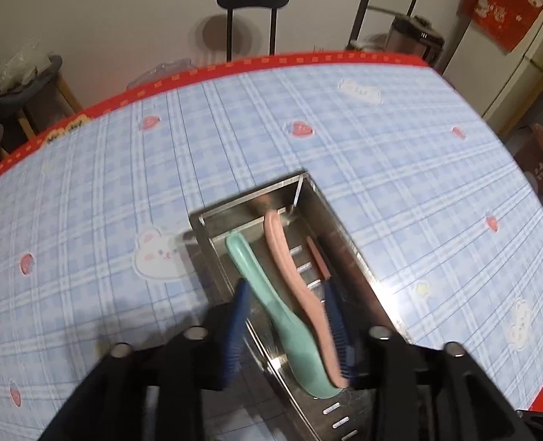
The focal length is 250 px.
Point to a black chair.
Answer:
[252,4]

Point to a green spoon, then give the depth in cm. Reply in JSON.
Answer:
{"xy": [286, 326], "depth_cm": 17.1}

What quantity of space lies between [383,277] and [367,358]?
0.15m

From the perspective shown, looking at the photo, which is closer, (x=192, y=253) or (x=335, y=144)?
(x=192, y=253)

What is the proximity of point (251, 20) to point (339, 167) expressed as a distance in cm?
99.4

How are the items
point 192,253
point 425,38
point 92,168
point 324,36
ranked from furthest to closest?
1. point 324,36
2. point 425,38
3. point 92,168
4. point 192,253

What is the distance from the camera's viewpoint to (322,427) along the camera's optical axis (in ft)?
0.47

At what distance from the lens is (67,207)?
215 mm

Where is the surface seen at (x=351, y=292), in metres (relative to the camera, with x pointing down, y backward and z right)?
(0.058, -0.193, 0.064)

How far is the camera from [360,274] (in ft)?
0.55

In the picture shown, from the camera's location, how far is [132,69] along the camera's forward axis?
81.9cm

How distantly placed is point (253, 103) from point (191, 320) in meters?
0.25

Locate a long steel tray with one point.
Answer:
(355, 244)

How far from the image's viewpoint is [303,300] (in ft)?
0.59

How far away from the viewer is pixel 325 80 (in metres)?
0.33

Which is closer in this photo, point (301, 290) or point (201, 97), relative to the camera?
point (301, 290)

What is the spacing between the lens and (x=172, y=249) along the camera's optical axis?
20.5 centimetres

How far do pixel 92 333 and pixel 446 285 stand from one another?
1.083ft

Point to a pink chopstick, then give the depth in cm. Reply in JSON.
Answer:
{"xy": [320, 262], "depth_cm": 20.2}

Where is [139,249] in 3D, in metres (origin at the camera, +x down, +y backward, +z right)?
(0.025, -0.203, -0.117)

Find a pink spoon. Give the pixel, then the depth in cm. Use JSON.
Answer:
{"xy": [284, 260], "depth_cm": 19.5}

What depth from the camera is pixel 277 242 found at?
0.20 m
